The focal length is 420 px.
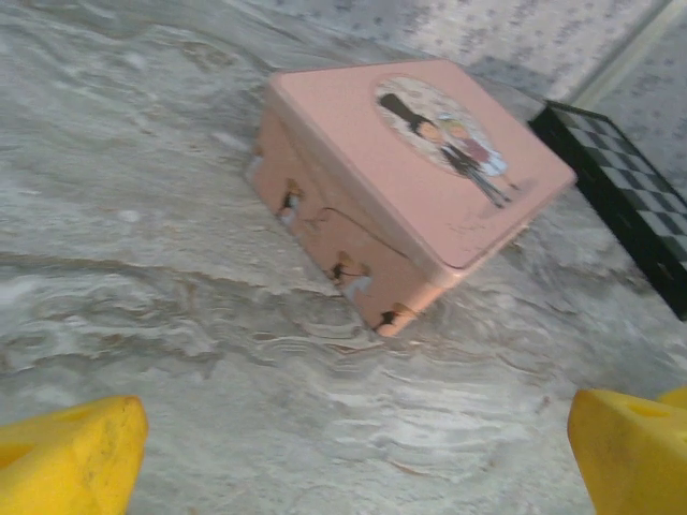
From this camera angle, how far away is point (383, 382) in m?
0.274

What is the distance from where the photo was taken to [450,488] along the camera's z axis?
25.1 centimetres

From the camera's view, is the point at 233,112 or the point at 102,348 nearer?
the point at 102,348

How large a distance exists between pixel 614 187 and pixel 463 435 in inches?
17.33

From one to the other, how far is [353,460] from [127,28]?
403mm

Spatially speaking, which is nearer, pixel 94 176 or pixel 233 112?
pixel 94 176

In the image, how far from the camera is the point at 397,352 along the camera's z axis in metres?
0.293

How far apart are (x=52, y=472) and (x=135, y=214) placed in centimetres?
22.9

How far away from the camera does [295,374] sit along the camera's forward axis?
25.1 centimetres

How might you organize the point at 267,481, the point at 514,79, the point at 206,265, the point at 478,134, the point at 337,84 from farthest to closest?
the point at 514,79 → the point at 478,134 → the point at 337,84 → the point at 206,265 → the point at 267,481

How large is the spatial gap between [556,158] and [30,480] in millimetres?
428

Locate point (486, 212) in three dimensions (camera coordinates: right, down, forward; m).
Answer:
(0.093, -0.031, 0.284)

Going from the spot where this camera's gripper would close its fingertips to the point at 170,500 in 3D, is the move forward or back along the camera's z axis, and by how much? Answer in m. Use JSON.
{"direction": "forward", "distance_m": 0.097}

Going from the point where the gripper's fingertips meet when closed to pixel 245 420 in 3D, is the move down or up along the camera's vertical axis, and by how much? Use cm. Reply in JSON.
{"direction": "down", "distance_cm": 5.1}

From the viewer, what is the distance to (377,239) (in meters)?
0.259

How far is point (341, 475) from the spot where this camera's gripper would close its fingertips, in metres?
0.160

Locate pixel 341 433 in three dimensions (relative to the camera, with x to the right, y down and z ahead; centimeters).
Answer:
(-0.4, 10.1, 24.2)

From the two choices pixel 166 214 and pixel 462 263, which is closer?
pixel 462 263

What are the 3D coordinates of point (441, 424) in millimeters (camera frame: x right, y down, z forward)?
(61, 109, 274)

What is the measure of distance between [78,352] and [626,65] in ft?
3.150

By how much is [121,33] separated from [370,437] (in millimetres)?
390

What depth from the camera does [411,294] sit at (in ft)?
0.847

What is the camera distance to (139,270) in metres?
0.247

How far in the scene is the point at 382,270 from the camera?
0.266m

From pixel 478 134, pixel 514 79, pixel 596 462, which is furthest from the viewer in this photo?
pixel 514 79

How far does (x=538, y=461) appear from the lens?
0.289 m

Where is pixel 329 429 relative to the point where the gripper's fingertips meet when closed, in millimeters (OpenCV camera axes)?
(-13, 63, 148)
